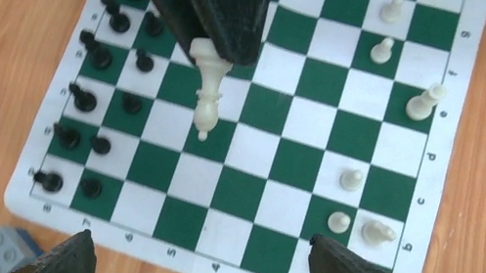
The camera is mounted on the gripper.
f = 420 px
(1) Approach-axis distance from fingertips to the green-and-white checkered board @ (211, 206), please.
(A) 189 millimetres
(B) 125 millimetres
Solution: B
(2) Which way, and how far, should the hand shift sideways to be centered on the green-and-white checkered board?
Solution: 5 millimetres right
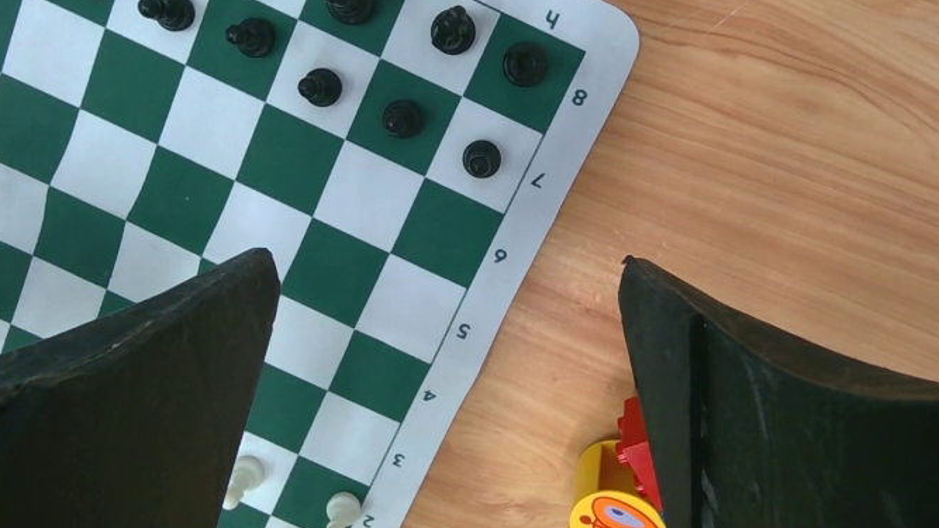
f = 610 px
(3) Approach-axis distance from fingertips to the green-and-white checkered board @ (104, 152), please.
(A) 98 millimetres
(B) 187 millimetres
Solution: A
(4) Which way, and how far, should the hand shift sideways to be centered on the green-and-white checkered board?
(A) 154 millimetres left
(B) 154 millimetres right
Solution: A
